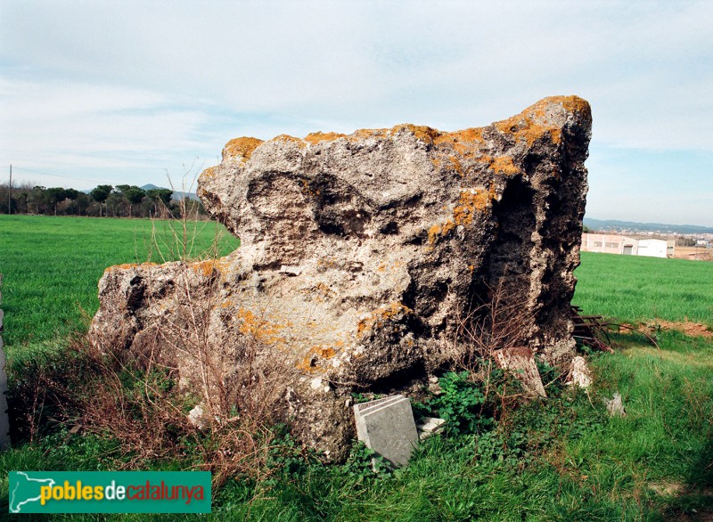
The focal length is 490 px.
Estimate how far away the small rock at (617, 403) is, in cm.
527.7
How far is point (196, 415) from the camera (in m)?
4.488
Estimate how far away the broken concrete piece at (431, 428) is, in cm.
439.5
